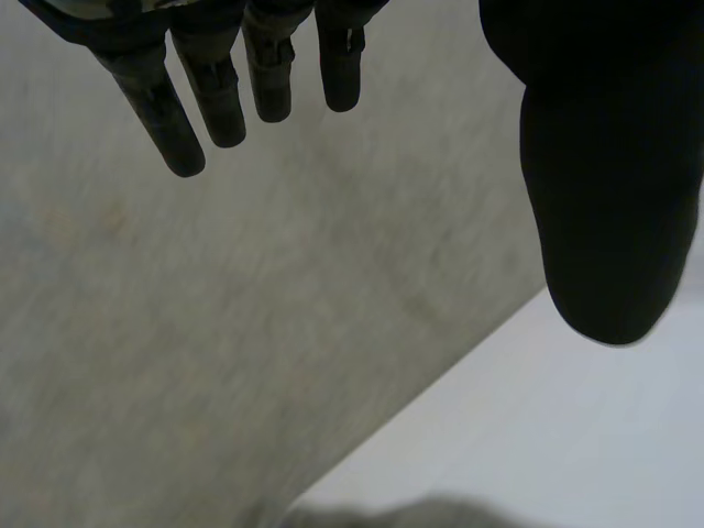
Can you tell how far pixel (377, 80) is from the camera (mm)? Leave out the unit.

647

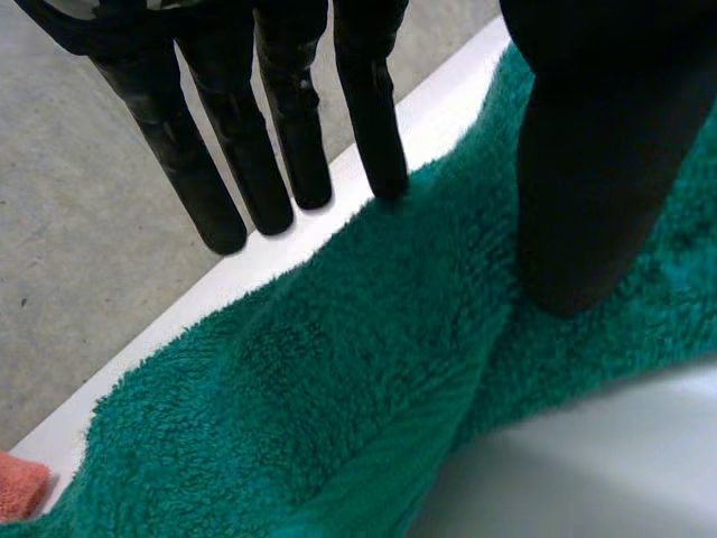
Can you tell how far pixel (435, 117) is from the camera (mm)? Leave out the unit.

445

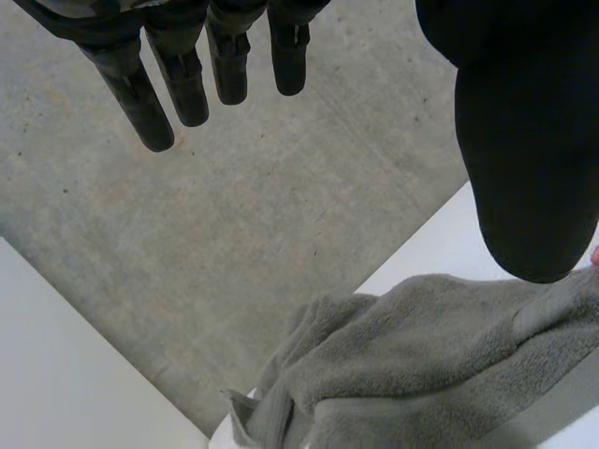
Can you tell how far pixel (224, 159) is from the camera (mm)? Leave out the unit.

641

